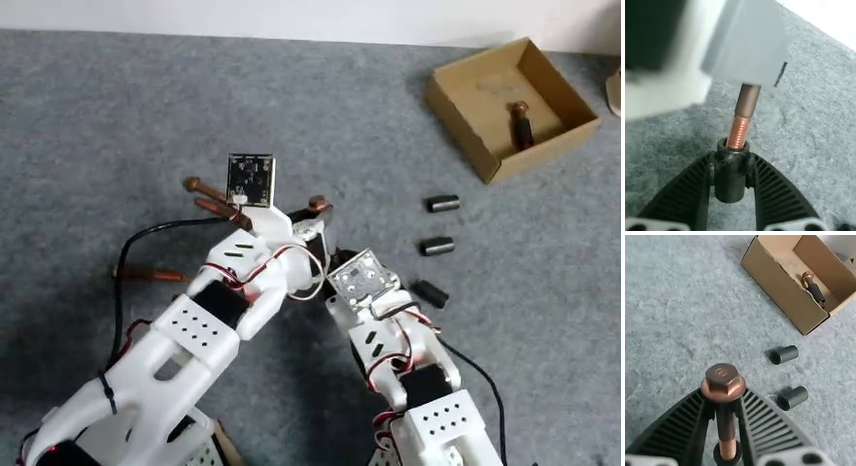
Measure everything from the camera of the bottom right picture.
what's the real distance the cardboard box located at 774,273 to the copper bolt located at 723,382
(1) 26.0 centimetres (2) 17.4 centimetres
(1) 26.0 centimetres

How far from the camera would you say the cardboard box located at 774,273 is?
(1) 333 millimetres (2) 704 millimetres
(1) 333 millimetres

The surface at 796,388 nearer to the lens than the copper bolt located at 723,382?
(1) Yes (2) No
(2) No

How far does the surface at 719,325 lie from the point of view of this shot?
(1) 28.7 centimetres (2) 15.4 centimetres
(1) 28.7 centimetres

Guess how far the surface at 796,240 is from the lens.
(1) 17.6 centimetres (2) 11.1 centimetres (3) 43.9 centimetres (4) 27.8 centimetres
(3) 43.9 centimetres

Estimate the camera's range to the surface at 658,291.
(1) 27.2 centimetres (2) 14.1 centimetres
(1) 27.2 centimetres

